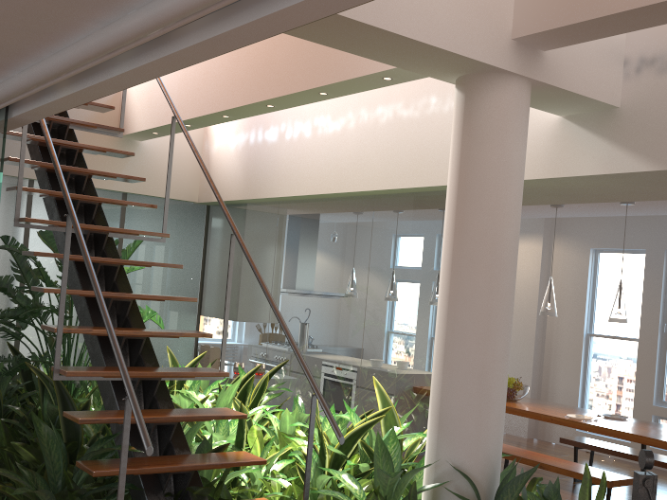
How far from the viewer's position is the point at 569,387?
972cm

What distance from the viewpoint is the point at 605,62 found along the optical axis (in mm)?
3824

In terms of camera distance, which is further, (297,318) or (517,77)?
(297,318)

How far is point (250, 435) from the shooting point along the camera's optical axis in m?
4.83

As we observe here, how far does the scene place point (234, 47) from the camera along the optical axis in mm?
2376

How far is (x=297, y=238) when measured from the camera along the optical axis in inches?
248

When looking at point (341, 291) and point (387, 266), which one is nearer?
point (387, 266)

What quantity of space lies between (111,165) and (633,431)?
15.3 ft

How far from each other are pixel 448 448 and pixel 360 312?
2.20 metres

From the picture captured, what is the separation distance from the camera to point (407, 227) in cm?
528

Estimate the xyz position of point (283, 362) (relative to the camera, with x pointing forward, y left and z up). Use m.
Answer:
(5.96, 0.35, -0.80)

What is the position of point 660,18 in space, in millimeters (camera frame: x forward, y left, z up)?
(3052, -1196, 846)

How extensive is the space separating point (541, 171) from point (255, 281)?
3.09m

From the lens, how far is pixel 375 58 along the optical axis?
11.3ft

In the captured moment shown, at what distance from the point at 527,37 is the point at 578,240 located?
22.3 ft

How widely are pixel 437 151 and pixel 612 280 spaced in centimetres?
538

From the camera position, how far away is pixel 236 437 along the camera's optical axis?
4323mm

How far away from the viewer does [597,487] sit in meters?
7.55

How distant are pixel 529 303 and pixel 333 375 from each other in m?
5.03

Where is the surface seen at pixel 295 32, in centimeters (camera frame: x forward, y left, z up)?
(321, 14, 82)

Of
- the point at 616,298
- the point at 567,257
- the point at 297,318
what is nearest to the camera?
the point at 297,318

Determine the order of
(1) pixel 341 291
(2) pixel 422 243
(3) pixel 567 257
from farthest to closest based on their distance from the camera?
1. (3) pixel 567 257
2. (1) pixel 341 291
3. (2) pixel 422 243

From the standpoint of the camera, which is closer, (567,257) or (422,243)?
(422,243)
